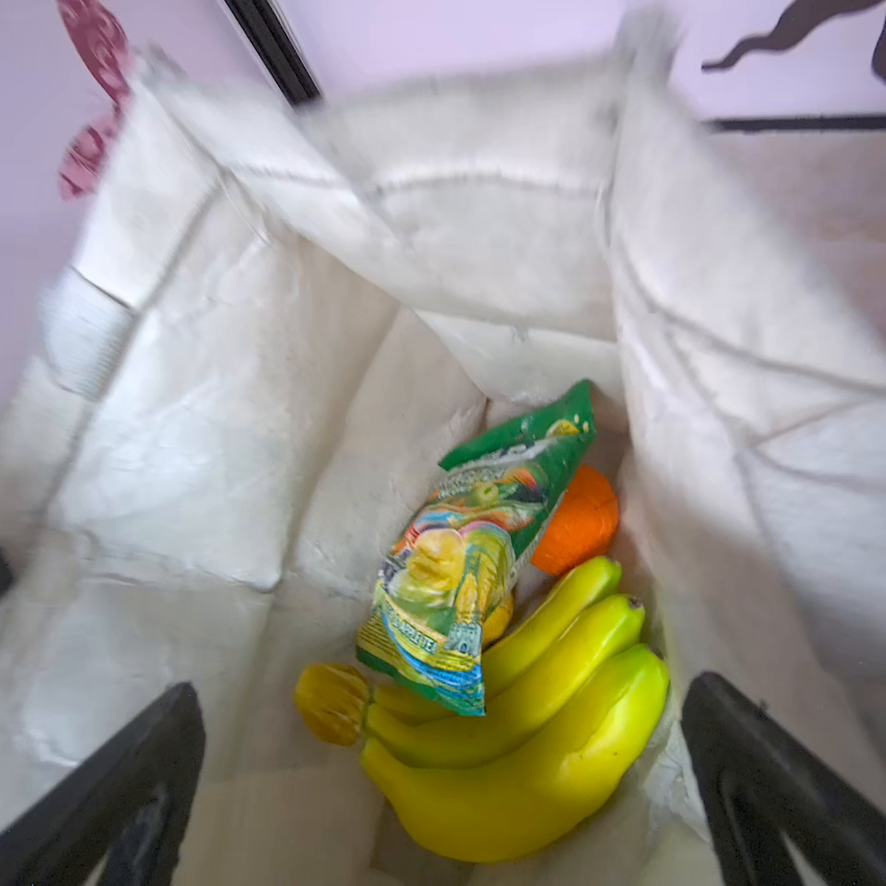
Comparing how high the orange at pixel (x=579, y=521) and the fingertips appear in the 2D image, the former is higher.
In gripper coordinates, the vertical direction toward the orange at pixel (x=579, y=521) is down.
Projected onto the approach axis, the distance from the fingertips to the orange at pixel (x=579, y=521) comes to 16.9 cm.
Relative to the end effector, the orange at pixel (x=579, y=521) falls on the right.
